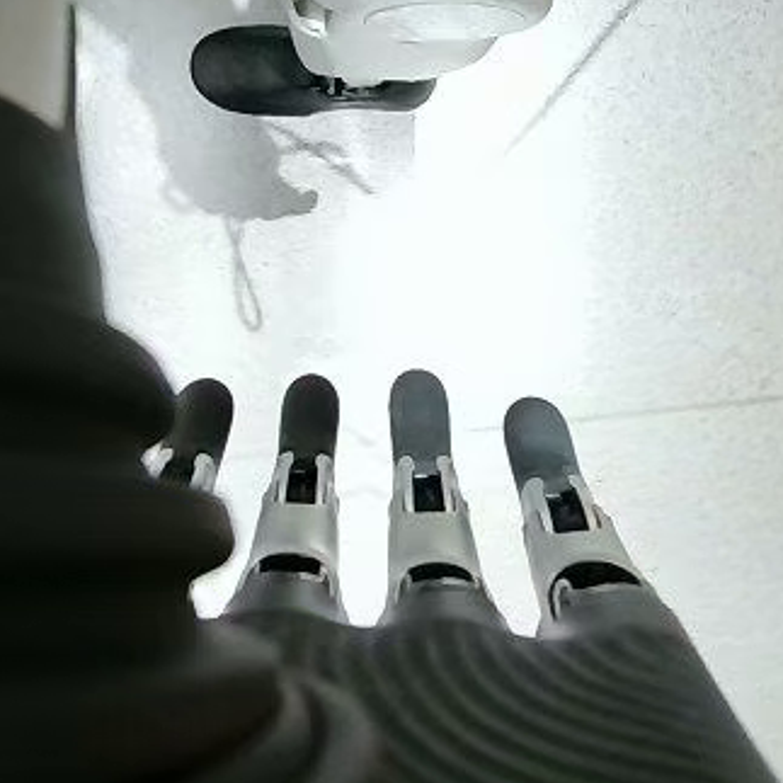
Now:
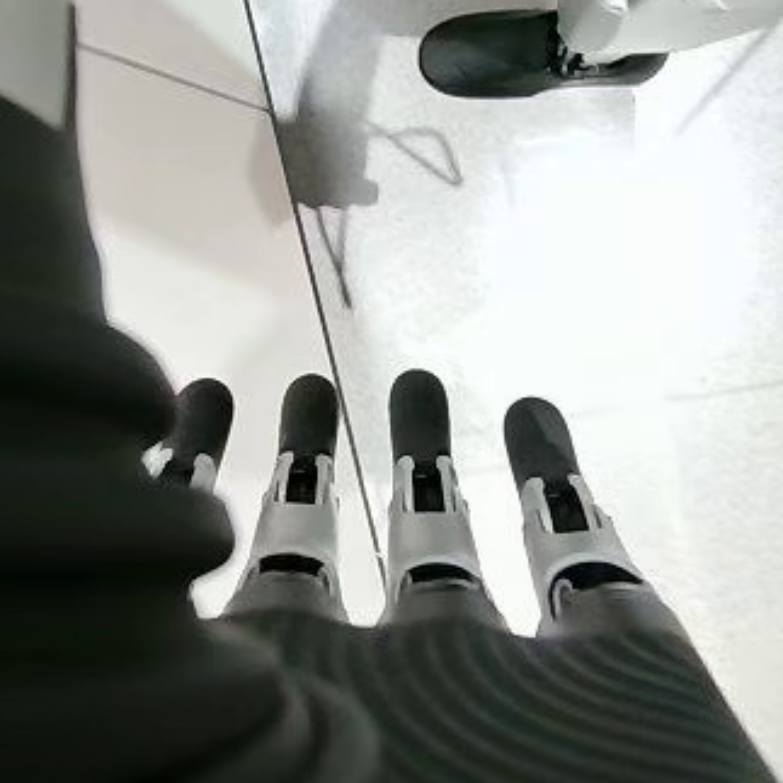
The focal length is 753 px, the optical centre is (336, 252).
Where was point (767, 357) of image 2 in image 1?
[502, 401]
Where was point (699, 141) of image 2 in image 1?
[458, 185]
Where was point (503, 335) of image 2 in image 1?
[253, 361]
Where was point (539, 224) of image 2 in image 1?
[300, 249]
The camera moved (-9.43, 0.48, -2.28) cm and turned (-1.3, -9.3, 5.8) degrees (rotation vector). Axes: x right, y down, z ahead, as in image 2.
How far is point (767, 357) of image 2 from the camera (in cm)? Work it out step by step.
Same point in image 1: (502, 401)
Lens distortion: too large to triangulate
Estimated depth ≈ 59.6 cm
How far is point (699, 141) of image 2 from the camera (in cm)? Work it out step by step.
Same point in image 1: (458, 185)
Lens distortion: too large to triangulate
Estimated depth ≈ 58.6 cm
